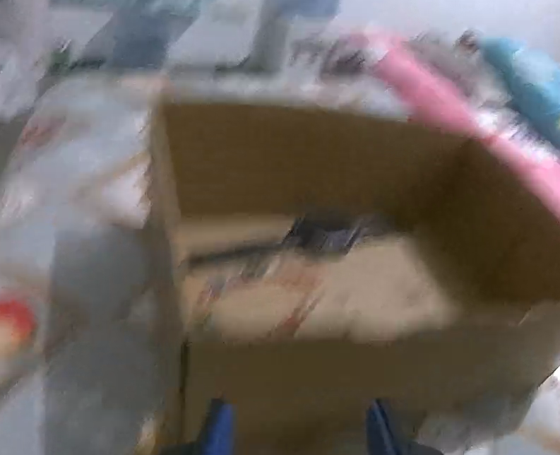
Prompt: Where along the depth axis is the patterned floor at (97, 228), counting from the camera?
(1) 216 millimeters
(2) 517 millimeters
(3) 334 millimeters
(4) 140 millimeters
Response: (3)

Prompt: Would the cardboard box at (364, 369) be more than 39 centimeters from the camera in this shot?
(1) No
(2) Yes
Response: (1)

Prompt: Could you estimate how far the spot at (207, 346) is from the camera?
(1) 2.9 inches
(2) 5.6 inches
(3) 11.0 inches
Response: (2)

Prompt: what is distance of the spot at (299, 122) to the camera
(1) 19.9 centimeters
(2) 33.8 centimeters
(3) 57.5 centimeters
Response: (2)

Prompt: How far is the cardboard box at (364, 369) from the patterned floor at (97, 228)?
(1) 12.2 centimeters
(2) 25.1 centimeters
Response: (2)

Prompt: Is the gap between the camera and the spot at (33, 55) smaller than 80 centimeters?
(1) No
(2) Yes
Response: (1)

